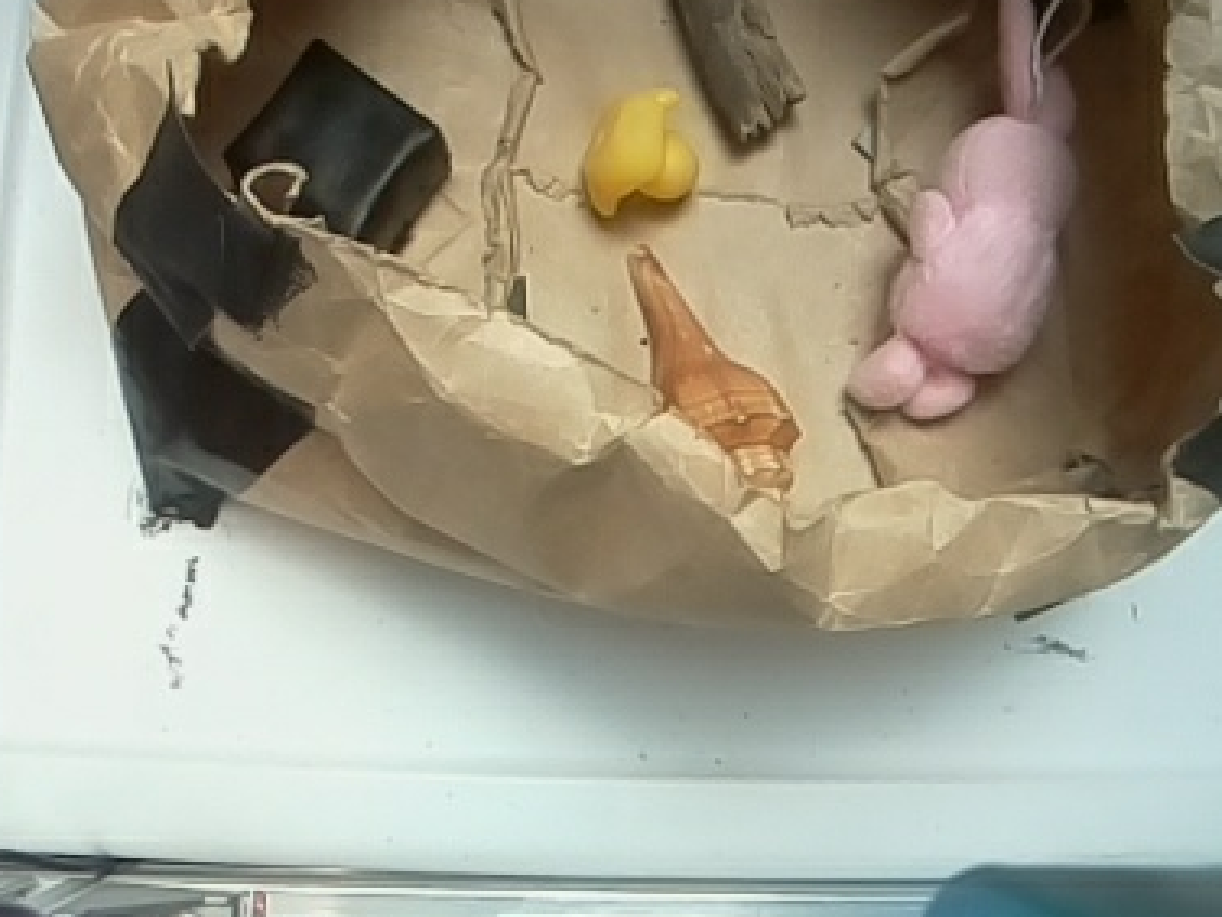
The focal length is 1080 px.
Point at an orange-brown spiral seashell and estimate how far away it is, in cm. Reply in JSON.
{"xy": [719, 385], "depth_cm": 27.5}
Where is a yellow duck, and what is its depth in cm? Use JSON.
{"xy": [638, 154], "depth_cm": 28.1}
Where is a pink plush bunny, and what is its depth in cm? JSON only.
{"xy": [970, 252], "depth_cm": 25.8}
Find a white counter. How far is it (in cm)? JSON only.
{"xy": [622, 736], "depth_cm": 28.6}
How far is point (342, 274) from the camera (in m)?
0.189
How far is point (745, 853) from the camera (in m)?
0.284
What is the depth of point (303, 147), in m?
0.276
